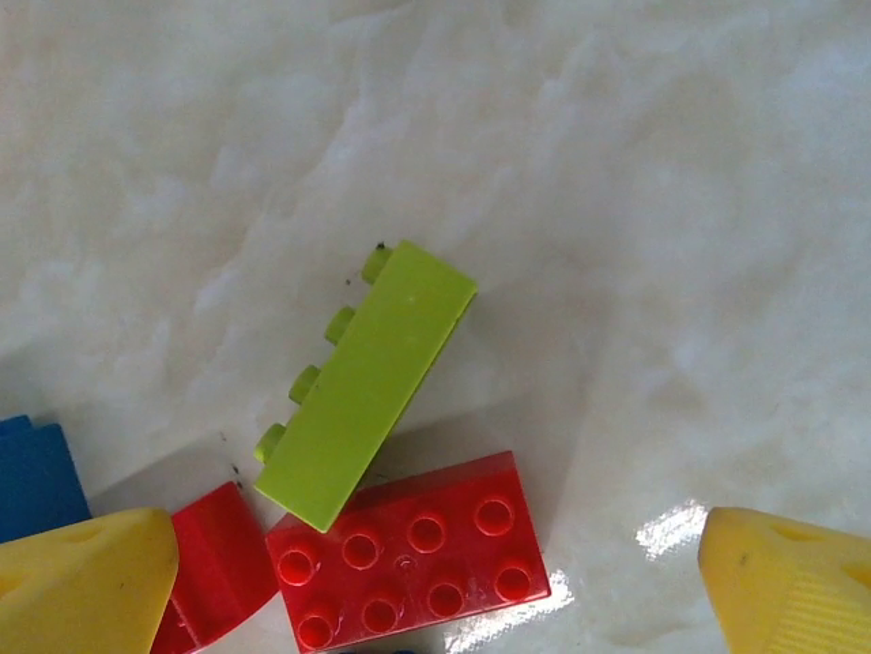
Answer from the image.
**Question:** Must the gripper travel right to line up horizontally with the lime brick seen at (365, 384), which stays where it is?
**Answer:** No

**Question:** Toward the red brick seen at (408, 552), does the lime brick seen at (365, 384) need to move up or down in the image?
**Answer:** Down

